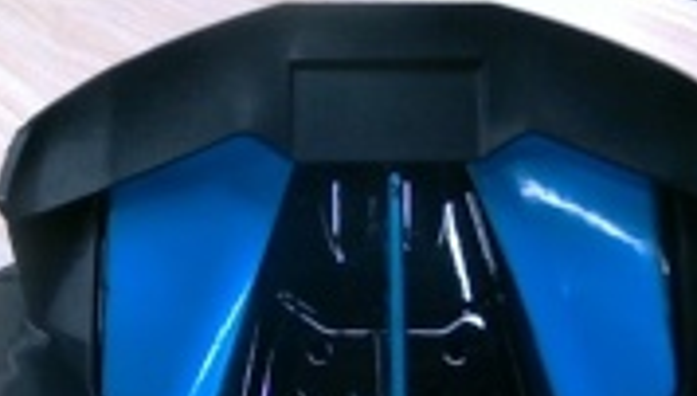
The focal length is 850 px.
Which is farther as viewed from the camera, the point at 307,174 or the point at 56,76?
the point at 56,76

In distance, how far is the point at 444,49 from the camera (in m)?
0.07

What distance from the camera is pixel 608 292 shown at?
0.08 m

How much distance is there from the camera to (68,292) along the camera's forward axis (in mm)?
76

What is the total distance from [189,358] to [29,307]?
17 millimetres

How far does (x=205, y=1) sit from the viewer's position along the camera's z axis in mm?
399

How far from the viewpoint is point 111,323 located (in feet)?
0.25

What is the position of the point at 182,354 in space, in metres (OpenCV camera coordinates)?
(-0.015, 0.014, 0.075)

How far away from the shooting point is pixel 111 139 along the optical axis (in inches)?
2.93

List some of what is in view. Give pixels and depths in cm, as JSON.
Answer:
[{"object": "toy car", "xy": [389, 354], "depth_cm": 7.5}]

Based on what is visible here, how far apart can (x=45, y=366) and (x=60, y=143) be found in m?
0.02

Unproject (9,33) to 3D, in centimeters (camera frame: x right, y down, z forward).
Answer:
(-15.7, -7.6, 38.9)

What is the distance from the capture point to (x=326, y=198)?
7.6 cm

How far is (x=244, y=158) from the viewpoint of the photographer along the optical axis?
7.5 cm

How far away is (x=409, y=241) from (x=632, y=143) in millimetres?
21

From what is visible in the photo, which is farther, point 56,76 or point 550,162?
point 56,76
